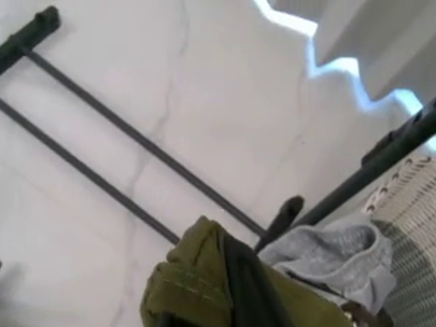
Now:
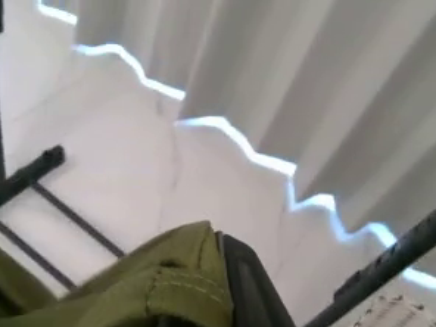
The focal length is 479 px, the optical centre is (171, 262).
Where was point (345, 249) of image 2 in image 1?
[368, 118]
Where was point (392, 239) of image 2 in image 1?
[418, 106]
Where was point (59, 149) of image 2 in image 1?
[53, 11]
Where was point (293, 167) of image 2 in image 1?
[314, 26]
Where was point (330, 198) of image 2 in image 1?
[353, 62]
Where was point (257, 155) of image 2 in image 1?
[274, 12]
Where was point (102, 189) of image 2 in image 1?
[103, 57]
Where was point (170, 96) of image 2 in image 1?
out of view
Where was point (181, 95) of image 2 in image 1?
out of view
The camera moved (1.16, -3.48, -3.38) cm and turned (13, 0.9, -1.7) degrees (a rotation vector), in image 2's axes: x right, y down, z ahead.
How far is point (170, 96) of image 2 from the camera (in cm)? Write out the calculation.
In image 1: out of view, so can't triangulate
Depth by eye ≈ 148.7 cm
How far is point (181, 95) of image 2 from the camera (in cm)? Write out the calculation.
In image 1: out of view, so can't triangulate
Depth by eye ≈ 146.8 cm
